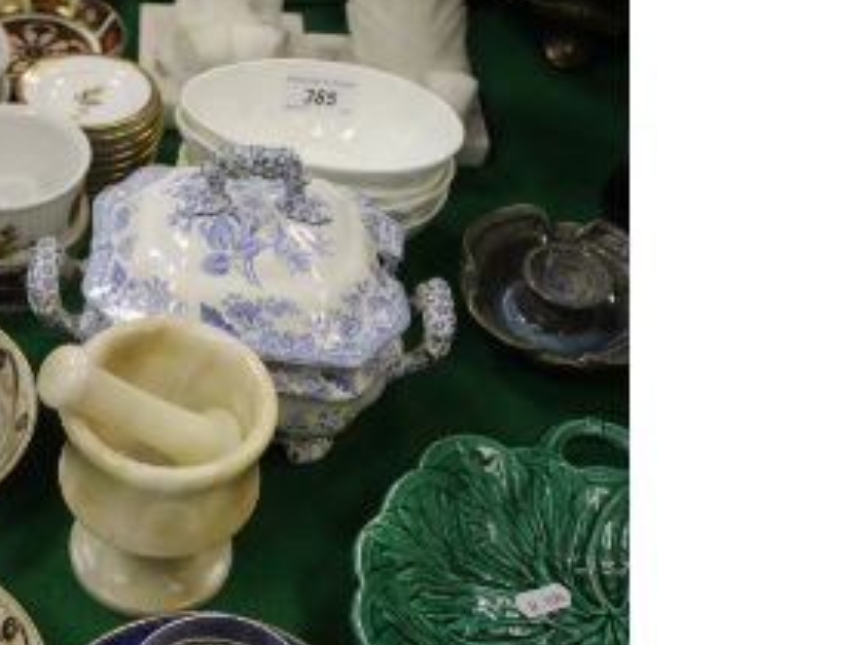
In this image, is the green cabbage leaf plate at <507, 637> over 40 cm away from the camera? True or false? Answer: true
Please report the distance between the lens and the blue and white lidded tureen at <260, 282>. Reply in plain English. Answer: Looking through the camera, the blue and white lidded tureen at <260, 282> is about 88.6 cm away.
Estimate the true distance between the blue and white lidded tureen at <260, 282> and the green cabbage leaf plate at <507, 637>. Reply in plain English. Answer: The segment joining the blue and white lidded tureen at <260, 282> and the green cabbage leaf plate at <507, 637> has a length of 19.1 cm.
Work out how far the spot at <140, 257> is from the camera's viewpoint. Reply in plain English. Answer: The spot at <140, 257> lies at roughly 89.6 cm from the camera.
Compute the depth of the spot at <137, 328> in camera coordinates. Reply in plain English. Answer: The camera's distance to the spot at <137, 328> comes out to 85.5 cm.
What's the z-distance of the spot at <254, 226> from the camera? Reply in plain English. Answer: Relative to the camera, the spot at <254, 226> sits at a depth of 89.3 cm.
